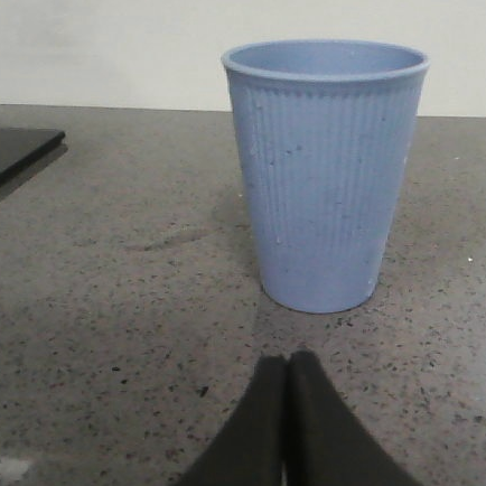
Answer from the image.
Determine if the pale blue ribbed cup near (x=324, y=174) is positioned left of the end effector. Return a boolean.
false
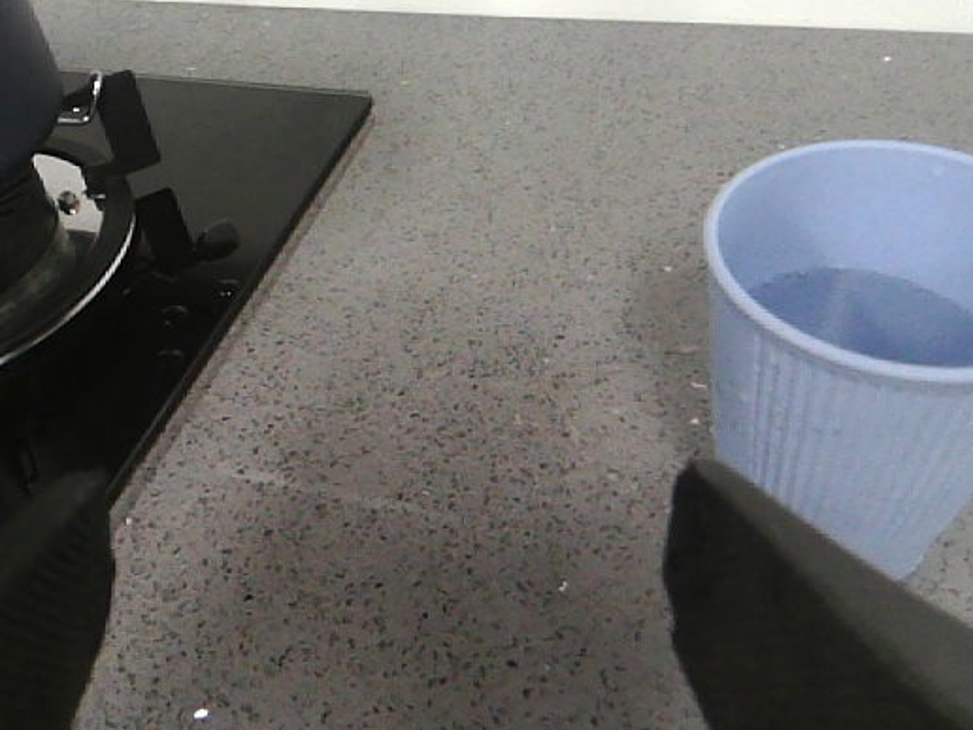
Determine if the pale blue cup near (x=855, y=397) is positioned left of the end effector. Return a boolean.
false
